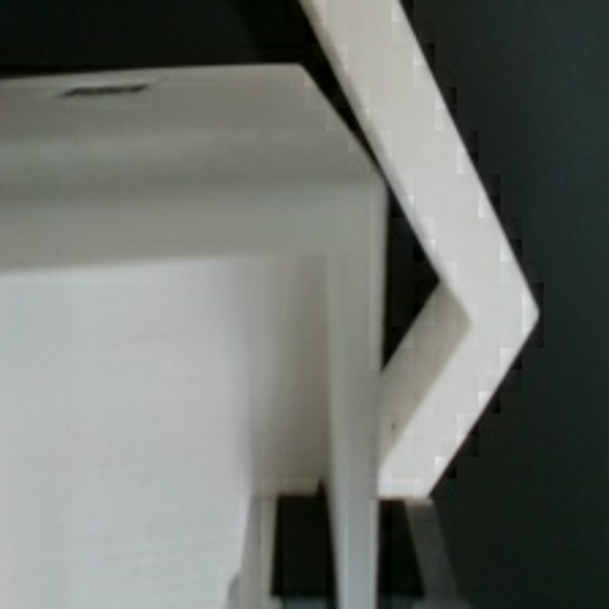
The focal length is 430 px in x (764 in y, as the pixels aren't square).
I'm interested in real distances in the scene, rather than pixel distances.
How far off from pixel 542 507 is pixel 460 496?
0.045 meters

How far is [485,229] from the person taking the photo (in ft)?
0.530

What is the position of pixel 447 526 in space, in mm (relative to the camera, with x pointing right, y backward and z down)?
(67, -209, 62)

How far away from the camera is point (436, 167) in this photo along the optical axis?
0.154 m

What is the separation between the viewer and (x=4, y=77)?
0.149 m

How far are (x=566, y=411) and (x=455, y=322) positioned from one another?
7.7cm

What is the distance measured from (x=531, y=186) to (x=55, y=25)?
0.186 metres

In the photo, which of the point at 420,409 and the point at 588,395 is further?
the point at 588,395

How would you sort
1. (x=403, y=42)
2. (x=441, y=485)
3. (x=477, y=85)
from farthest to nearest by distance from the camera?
(x=441, y=485)
(x=477, y=85)
(x=403, y=42)

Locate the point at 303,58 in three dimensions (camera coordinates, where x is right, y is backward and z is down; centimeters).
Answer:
(-0.2, -16.1, -5.1)

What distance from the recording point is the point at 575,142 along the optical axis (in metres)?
0.181

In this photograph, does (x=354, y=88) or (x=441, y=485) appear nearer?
(x=354, y=88)

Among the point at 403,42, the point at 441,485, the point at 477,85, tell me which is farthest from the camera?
the point at 441,485

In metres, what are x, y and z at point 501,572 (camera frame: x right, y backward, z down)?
(0.099, -0.220, 0.078)

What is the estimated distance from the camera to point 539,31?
17.0 cm

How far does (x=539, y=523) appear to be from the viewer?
0.714 ft

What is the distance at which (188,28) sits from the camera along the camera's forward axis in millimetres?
154

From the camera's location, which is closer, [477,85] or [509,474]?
[477,85]

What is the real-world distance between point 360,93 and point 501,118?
0.067m

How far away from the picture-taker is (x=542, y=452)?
209 mm

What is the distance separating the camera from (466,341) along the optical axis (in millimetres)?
170

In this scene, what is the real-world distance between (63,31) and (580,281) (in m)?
0.217

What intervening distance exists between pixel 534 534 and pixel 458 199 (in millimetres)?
122
